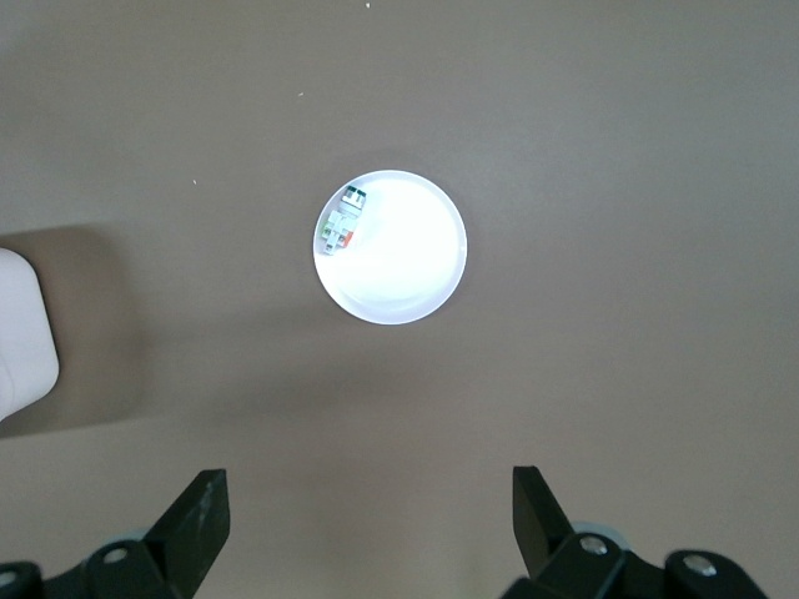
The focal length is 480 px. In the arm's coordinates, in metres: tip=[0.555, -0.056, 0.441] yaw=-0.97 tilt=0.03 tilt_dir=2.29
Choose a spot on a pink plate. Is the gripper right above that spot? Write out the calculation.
Pink plate: at (390, 247)
Going straight down, the gripper lands at: (402, 306)
Offset right in the image ≈ -0.014 m
Offset up in the image ≈ 0.073 m
Image right, in the arm's axes = (cos(yaw), sin(yaw)) = (cos(-0.97), sin(-0.97)) = (0.565, -0.825)
Image up, in the arm's axes = (-sin(yaw), cos(yaw)) = (0.825, 0.565)
Move = offset right · image right + offset up · image up = -0.014 · (0.565, -0.825) + 0.073 · (0.825, 0.565) = (0.052, 0.053) m
Target = tip + move = (0.555, -0.056) + (0.052, 0.053) = (0.607, -0.003) m
Distance to move = √(0.052² + 0.053²) = 0.074 m
Lined up (within 0.02 m)? 0.074 ≥ 0.02, so no
